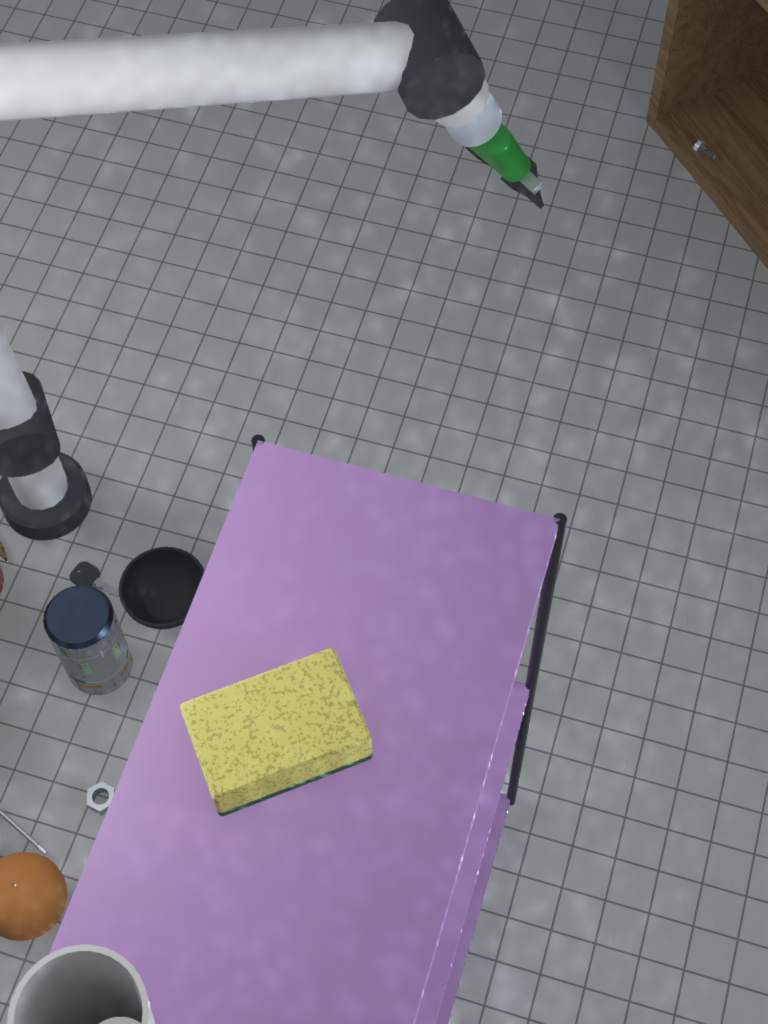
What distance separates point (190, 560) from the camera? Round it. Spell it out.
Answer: One hundred fifty-eight centimetres.
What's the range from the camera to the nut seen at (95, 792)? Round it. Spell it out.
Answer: One hundred forty-eight centimetres.
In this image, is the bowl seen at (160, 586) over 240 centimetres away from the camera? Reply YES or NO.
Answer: NO.
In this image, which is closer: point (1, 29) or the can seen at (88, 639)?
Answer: The can seen at (88, 639).
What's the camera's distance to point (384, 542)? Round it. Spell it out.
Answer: Ninety-eight centimetres.
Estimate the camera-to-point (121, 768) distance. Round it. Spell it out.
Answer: One hundred fifty centimetres.
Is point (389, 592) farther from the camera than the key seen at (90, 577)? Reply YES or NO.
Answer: NO.
